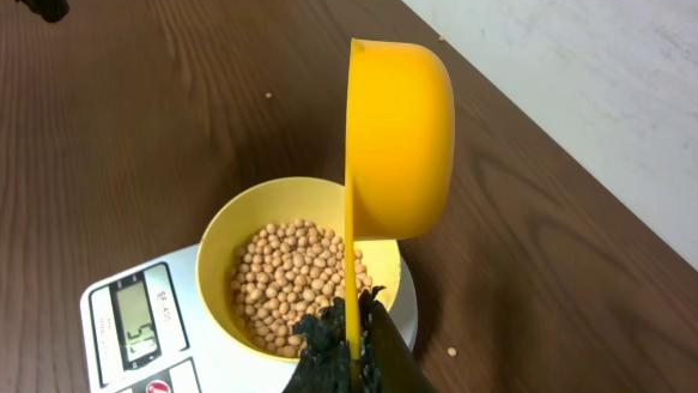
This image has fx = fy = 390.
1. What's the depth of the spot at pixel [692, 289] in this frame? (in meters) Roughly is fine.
0.35 meters
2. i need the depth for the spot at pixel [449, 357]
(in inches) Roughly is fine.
11 inches
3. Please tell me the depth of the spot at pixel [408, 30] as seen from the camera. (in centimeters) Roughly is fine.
55 centimeters
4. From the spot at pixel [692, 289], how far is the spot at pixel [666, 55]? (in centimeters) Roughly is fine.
21 centimeters
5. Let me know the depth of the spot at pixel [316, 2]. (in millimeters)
563 millimeters
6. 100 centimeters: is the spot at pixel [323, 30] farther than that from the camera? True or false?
false
